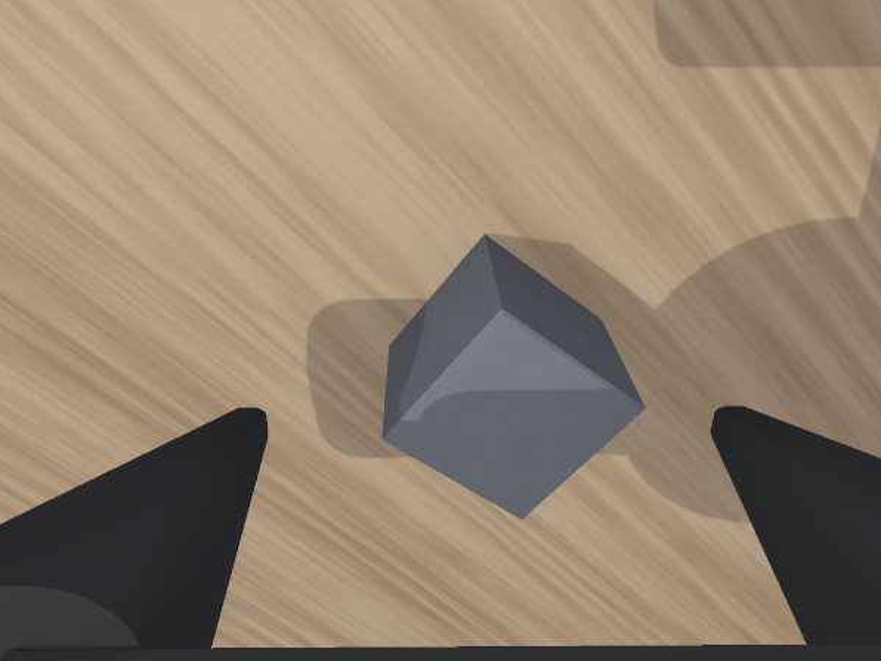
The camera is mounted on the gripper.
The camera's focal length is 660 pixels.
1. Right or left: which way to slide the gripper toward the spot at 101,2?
left
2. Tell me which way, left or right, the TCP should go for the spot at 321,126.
left
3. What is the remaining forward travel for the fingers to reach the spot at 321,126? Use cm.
approximately 1.6 cm
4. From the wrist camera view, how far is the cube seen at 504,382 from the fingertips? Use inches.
approximately 0.7 in
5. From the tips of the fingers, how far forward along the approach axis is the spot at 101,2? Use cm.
approximately 1.5 cm
